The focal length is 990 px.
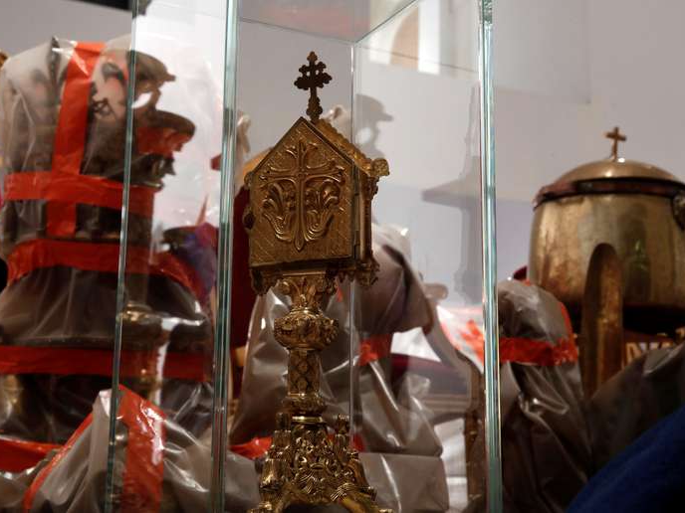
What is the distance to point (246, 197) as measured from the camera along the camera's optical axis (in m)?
0.87

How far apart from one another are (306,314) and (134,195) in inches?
19.0

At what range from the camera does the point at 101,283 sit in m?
1.30

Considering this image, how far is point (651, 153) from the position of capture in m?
2.81

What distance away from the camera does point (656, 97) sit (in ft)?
9.39

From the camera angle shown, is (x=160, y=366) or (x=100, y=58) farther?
(x=100, y=58)

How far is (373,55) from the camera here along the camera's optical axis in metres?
0.95

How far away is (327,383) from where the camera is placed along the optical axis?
0.89m

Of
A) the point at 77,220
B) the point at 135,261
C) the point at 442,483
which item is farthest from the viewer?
the point at 77,220

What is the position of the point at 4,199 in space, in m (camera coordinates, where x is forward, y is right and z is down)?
(1.36, -0.46, -0.08)

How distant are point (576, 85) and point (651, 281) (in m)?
1.42

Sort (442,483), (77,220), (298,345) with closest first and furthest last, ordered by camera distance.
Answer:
(298,345)
(442,483)
(77,220)

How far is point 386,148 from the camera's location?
3.07 feet

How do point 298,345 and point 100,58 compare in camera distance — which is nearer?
point 298,345

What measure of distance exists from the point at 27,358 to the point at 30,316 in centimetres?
6

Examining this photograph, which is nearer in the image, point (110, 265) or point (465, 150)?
point (465, 150)

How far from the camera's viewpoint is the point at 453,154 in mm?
909

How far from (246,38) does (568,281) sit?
42.0 inches

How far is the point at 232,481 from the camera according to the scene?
870 mm

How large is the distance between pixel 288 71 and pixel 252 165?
0.27 ft

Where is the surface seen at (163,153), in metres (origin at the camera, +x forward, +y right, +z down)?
(1.15, -0.21, -0.12)

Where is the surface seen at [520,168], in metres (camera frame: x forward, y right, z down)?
(2.87, 0.52, -0.26)

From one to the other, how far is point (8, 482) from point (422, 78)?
0.67 metres
